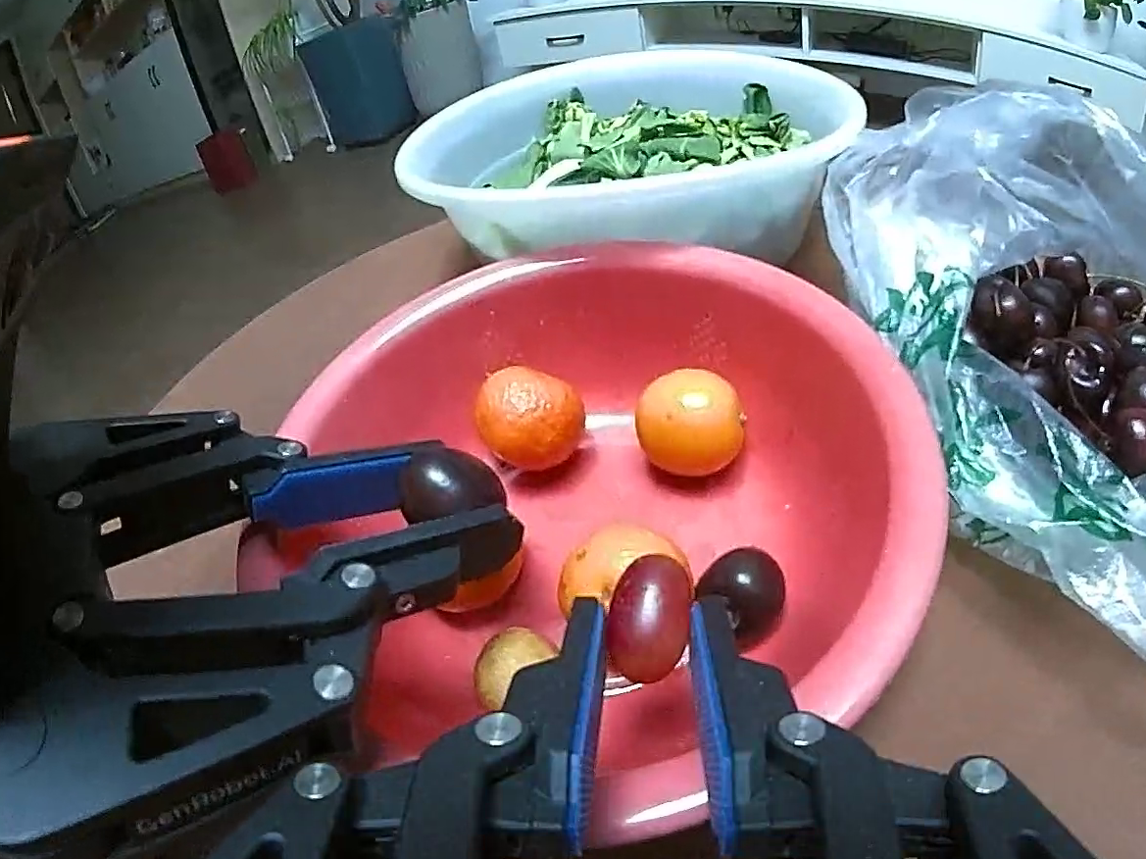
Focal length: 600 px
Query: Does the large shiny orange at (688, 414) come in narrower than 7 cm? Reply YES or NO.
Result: YES
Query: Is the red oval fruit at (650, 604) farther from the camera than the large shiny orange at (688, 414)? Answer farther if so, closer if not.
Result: closer
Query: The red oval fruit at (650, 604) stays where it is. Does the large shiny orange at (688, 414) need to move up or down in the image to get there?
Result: down
